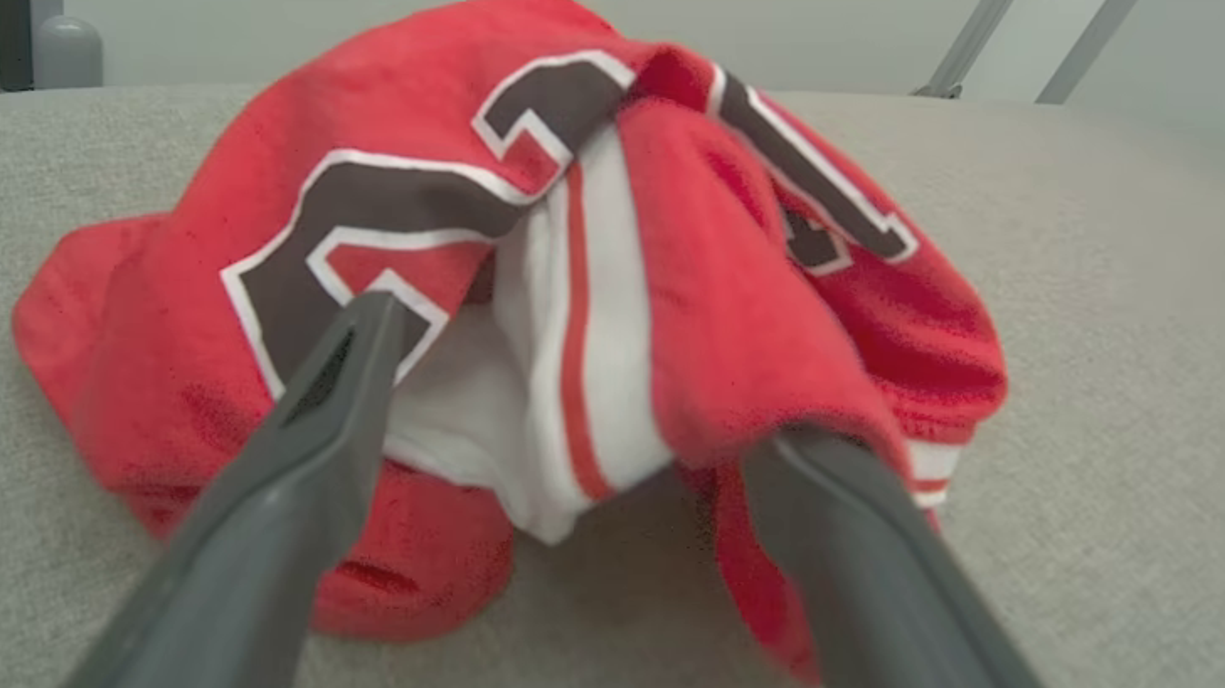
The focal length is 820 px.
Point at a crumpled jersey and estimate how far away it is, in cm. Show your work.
Pixel: (374, 201)
Edge pixels: (340, 635), (690, 50)
Size in pixels = √((690 - 340)² + (635 - 50)²) = 682 px
Physical size ≈ 11.9 cm
Distance = focal length × physical size / size in pixels = 820 × 11.9 / 682 = 14.3 cm
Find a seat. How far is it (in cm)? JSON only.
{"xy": [1182, 555], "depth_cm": 23.3}
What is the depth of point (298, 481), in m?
0.076
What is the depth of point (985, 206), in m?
0.398
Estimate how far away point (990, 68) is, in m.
1.224
